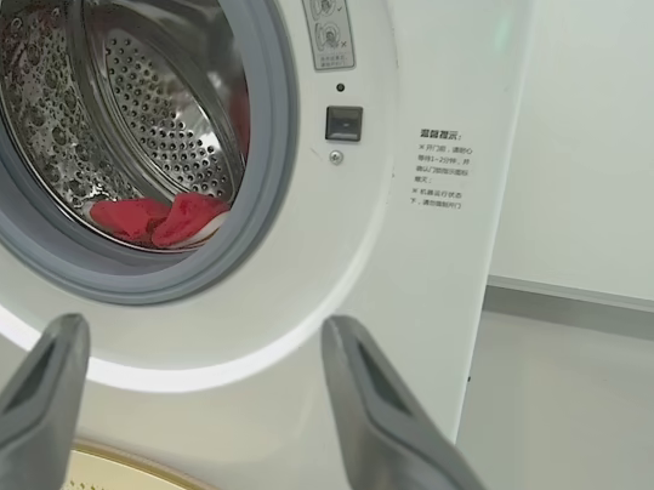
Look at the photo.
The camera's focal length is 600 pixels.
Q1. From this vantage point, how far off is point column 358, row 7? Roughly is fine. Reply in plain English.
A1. The distance between the lens and point column 358, row 7 is 35 cm.

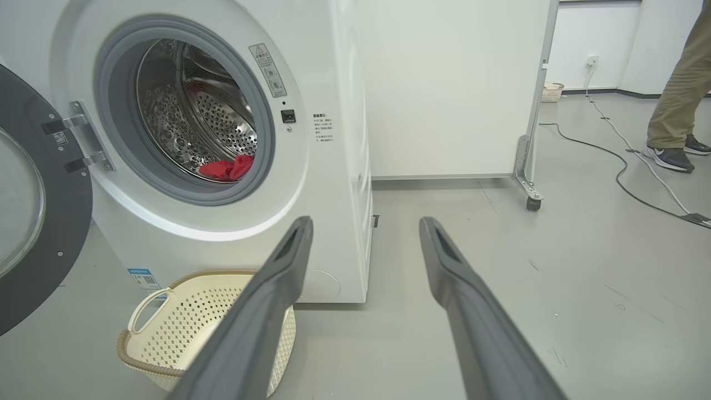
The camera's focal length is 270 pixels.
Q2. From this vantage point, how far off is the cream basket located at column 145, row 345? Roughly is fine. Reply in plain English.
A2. The distance between the lens and the cream basket located at column 145, row 345 is 48 cm.

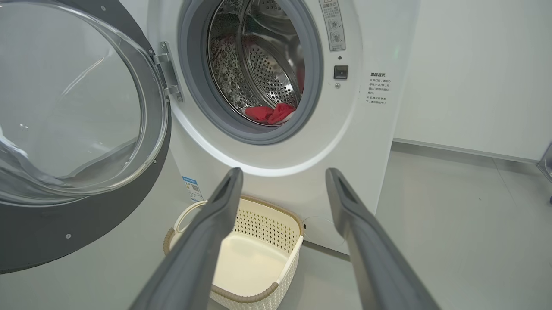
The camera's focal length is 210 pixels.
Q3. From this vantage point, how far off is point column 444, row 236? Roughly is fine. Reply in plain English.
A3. The distance between the lens and point column 444, row 236 is 56 cm.

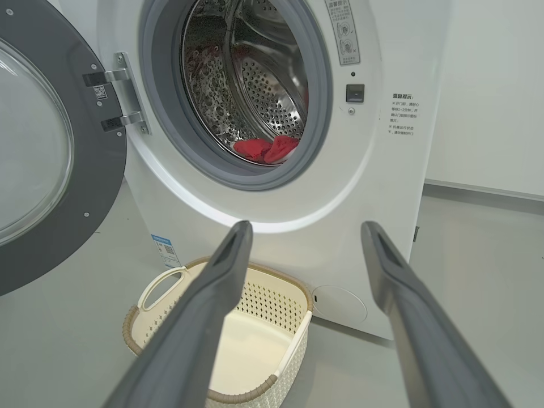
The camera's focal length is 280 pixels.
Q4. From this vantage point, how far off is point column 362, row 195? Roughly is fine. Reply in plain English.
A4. The distance between the lens and point column 362, row 195 is 36 cm.

